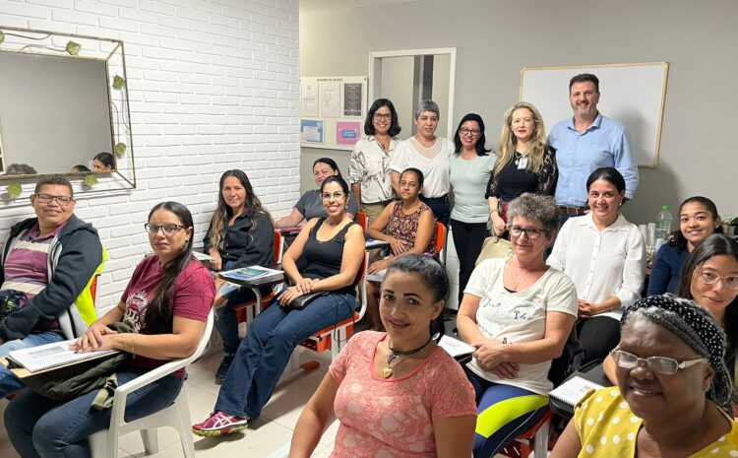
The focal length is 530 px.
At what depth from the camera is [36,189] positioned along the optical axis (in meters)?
2.64

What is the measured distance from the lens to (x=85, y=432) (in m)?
1.85

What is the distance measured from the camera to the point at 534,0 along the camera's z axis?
4.01 meters

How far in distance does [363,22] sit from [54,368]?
4.08 m

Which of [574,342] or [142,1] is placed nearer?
[574,342]

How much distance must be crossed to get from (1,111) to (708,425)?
330 centimetres

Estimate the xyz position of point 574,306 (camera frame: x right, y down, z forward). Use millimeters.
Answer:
(762, 289, 1965)

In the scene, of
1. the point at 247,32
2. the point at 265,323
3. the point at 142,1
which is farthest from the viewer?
the point at 247,32

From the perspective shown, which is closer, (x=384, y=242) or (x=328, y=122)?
(x=384, y=242)

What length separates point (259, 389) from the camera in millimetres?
2639

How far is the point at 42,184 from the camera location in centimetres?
261

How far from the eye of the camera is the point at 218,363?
3.43 m

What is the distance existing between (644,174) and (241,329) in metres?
3.09

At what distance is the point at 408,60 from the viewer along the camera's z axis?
6.25 m

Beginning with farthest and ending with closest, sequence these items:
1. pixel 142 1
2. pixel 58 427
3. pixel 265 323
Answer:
1. pixel 142 1
2. pixel 265 323
3. pixel 58 427

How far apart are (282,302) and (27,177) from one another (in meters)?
1.58

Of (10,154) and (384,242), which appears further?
(384,242)

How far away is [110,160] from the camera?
129 inches

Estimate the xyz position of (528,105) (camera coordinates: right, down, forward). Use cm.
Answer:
(101, -78, 336)

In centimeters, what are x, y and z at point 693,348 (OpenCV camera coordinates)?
(62, 23, 101)

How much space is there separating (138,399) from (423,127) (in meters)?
2.69

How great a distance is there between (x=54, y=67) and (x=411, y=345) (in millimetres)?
2694

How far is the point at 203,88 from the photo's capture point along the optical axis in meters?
3.77
